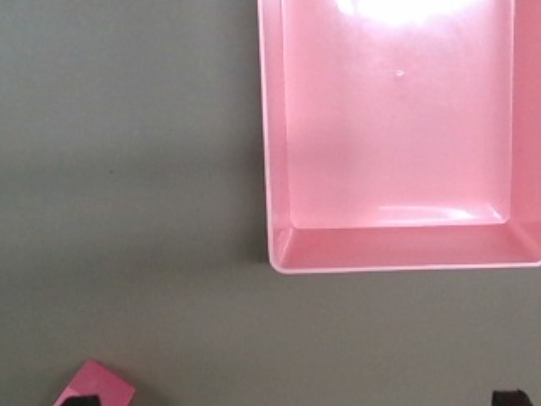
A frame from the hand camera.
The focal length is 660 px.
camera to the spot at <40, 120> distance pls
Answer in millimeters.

666

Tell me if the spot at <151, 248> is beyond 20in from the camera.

yep

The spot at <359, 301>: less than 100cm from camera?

yep

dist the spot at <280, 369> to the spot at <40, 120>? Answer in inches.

13.7

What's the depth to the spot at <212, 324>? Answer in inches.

27.5

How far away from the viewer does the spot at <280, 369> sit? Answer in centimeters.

70.4

